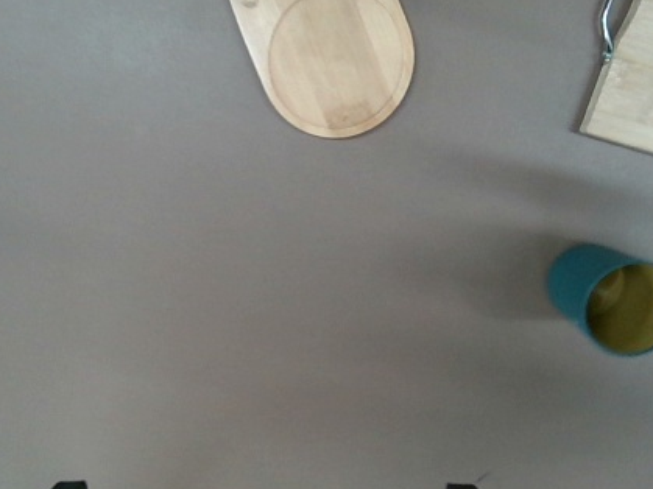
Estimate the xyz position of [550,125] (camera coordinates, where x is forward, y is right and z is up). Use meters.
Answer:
(0.568, 0.205, 0.108)

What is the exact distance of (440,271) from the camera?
0.593 meters

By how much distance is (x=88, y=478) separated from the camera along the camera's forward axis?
64.0 cm

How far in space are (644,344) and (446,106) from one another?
270 mm

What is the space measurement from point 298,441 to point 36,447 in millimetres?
289

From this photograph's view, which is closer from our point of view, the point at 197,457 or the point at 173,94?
the point at 173,94

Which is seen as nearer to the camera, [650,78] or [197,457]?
[650,78]

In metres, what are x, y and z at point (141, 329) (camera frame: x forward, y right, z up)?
(0.609, -0.191, -0.087)

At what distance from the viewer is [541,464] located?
0.627 metres

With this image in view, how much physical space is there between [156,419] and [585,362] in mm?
447

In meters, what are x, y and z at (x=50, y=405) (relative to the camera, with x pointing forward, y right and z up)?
(0.626, -0.297, -0.173)

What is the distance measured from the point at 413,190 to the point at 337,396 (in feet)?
0.730

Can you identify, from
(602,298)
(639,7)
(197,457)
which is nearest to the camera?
(639,7)

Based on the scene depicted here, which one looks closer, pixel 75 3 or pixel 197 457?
pixel 75 3

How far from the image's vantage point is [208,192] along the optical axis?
58.4cm

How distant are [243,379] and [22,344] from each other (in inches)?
9.30

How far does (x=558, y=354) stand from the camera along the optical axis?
1.987ft

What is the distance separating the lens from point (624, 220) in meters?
0.582

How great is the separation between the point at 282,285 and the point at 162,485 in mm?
265

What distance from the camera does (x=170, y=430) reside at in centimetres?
62.8

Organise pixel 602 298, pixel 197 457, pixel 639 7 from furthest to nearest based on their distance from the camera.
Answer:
1. pixel 197 457
2. pixel 602 298
3. pixel 639 7

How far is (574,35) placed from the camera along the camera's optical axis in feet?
1.820

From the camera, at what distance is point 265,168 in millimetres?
579
